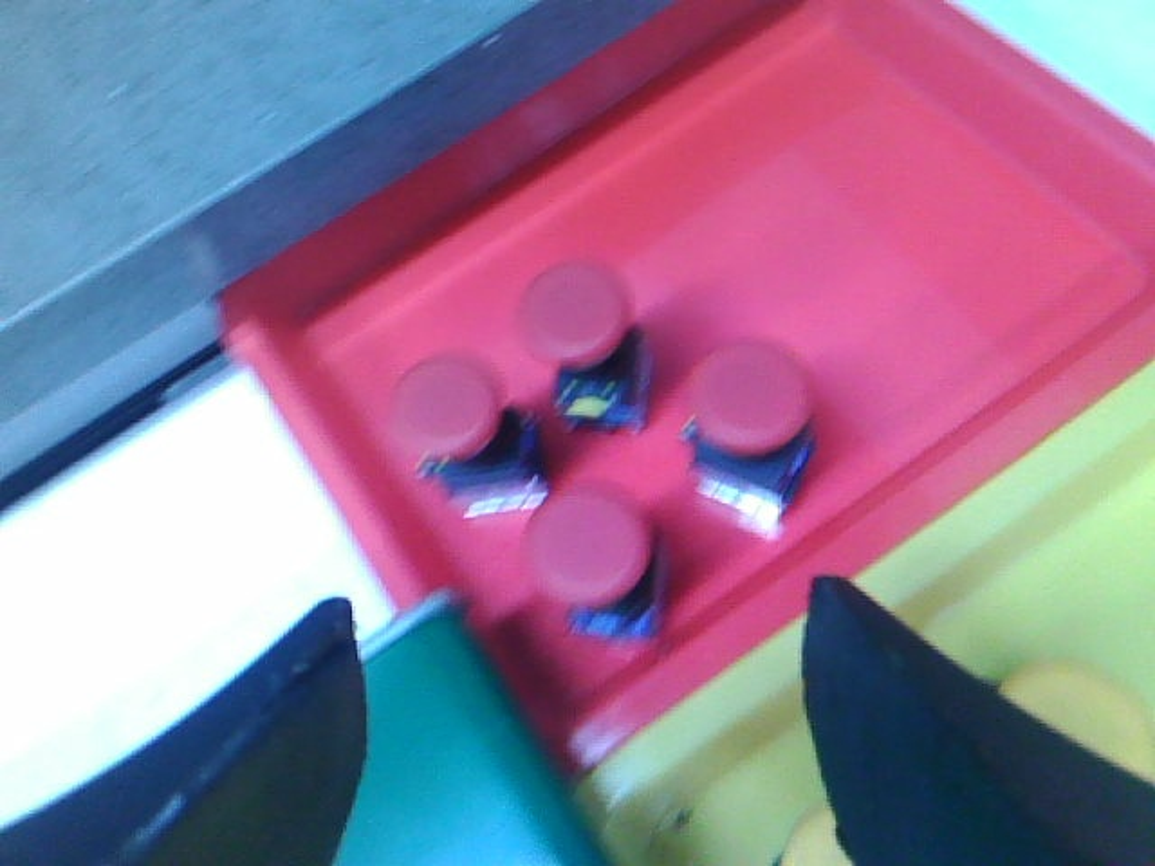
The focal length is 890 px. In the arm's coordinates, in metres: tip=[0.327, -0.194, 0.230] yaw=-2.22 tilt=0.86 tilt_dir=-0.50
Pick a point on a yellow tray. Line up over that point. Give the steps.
Yellow tray: pixel (1036, 569)
Spot straight below the gripper: (702, 794)
Gap right in the picture ~ 0.119 m
Gap up in the picture ~ 0.068 m
Picture right, in the arm's axes = (cos(yaw), sin(yaw)) = (cos(-2.22), sin(-2.22)) = (-0.605, -0.797)
Picture up, in the arm's axes = (-sin(yaw), cos(yaw)) = (0.797, -0.605)
Move = gap right * picture right + gap up * picture up = 0.119 * (-0.605, -0.797) + 0.068 * (0.797, -0.605) = (-0.018, -0.136) m
New position = tip + move = (0.327, -0.194) + (-0.018, -0.136) = (0.309, -0.330) m
Distance to move = sqrt((-0.018)**2 + (-0.136)**2) = 0.137 m
Lined up already (within 0.02 m)? 0.137 >= 0.02, so no
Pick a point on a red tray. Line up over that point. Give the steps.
Red tray: pixel (856, 184)
Spot straight below the gripper: (702, 794)
Gap right in the picture ~ 0.085 m
Gap up in the picture ~ 0.235 m
Picture right, in the arm's axes = (cos(yaw), sin(yaw)) = (cos(-2.22), sin(-2.22)) = (-0.605, -0.797)
Picture up, in the arm's axes = (-sin(yaw), cos(yaw)) = (0.797, -0.605)
Move = gap right * picture right + gap up * picture up = 0.085 * (-0.605, -0.797) + 0.235 * (0.797, -0.605) = (0.136, -0.210) m
New position = tip + move = (0.327, -0.194) + (0.136, -0.210) = (0.463, -0.404) m
Distance to move = sqrt(0.136**2 + (-0.210)**2) = 0.250 m
Lined up already (within 0.02 m)? 0.250 >= 0.02, so no
